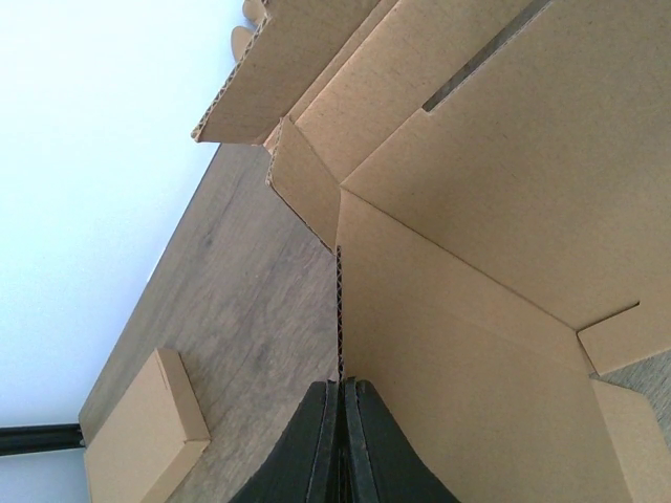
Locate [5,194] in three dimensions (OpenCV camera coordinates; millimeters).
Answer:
(-401, -73, 488)

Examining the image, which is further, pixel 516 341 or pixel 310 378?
pixel 310 378

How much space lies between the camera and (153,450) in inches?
17.88

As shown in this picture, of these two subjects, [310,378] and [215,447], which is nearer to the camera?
[310,378]

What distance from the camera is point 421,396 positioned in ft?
0.43

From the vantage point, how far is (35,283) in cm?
55.5

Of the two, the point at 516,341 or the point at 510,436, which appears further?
the point at 516,341

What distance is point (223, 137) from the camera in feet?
0.36

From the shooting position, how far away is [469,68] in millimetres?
118

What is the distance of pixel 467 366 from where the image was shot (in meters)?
0.16

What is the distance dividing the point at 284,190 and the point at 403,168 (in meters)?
0.05

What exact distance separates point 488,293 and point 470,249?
0.03 metres

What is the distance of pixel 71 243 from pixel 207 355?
0.26 meters

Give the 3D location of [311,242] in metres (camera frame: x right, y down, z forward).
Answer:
(-0.029, -0.013, 0.426)

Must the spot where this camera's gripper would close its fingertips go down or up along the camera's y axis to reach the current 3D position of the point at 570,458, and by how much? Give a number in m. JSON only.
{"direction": "down", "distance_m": 0.055}

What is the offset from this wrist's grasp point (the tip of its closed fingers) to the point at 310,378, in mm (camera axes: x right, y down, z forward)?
(-27, 80, 287)

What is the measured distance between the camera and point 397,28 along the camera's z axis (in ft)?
0.34

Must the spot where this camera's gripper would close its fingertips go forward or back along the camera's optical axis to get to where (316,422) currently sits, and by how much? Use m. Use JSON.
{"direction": "back", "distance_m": 0.024}

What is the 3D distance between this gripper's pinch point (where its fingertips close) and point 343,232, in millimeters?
60

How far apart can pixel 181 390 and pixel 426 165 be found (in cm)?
43.7

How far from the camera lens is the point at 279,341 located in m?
0.42

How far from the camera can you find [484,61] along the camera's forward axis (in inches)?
4.57

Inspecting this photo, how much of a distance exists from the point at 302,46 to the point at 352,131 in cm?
3.7

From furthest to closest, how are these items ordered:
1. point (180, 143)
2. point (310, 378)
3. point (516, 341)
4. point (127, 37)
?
point (180, 143), point (127, 37), point (310, 378), point (516, 341)

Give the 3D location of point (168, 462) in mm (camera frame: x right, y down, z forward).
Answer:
(-183, 221, 433)

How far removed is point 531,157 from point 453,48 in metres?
0.05

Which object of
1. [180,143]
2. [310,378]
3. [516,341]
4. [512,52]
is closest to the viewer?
[512,52]
